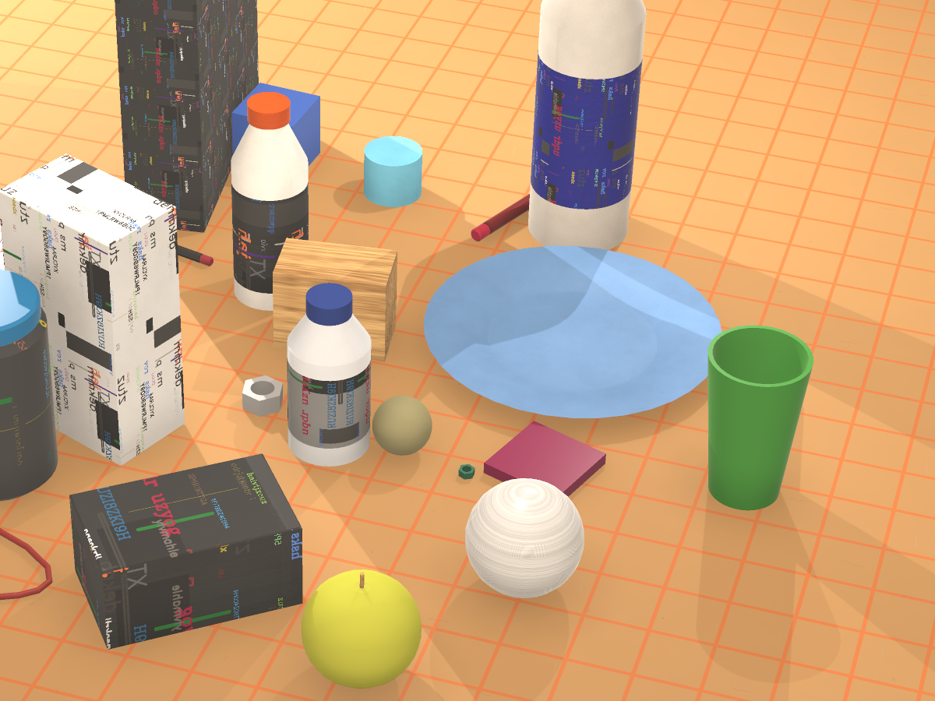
* **point [301, 689] z distance from camera:** 145 cm
* **range to the nut near [466, 471]:** 162 cm
* **deeper object, the box near [186, 550] vs the plate near [571, 332]:** the plate
